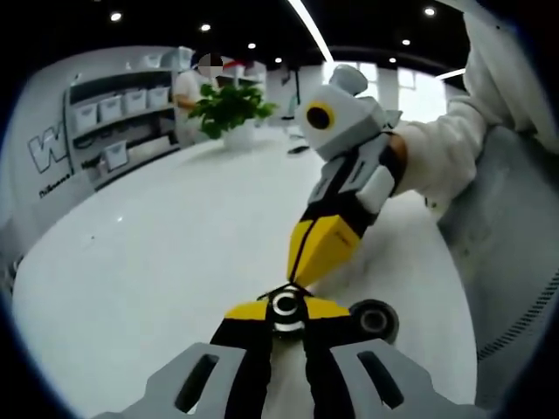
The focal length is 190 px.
camera-to-plant @ (229, 106) distance = 59.6 centimeters
the small metal wheel @ (286, 305) → the spot at (189, 250) length = 14.4 centimeters
the small metal wheel @ (286, 305) or the spot at (301, 148) in front = the small metal wheel @ (286, 305)
depth to the spot at (189, 250) = 20.4 centimeters
